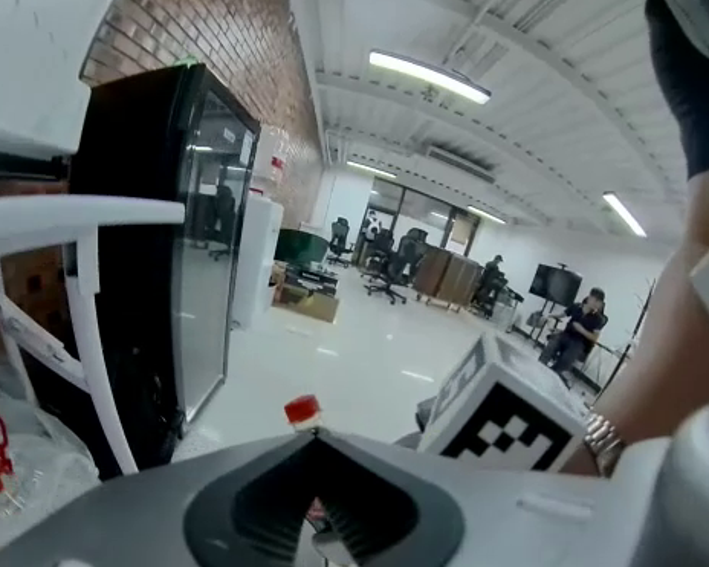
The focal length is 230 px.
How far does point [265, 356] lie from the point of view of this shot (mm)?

1184 mm

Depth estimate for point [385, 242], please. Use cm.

471.4 cm

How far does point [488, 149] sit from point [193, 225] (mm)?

4383 mm

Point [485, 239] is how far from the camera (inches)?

206.6 in

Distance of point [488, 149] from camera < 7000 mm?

yep

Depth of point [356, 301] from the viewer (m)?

2.932 m

